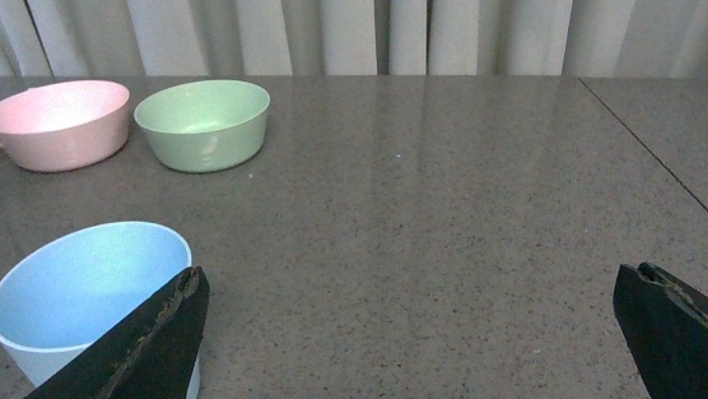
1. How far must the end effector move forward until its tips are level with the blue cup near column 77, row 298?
3.7 inches
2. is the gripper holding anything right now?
nothing between the fingers
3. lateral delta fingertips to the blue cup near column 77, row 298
5.5 inches left
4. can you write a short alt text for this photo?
a robot gripper's view of a speckled grey surface with a few pastel containers off to the left.
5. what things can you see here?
a pink container, a green container, a light blue container, two dark gripper fingers, a speckled grey surface and a pale curtain.
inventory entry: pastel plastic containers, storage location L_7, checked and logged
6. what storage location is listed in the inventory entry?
L_7
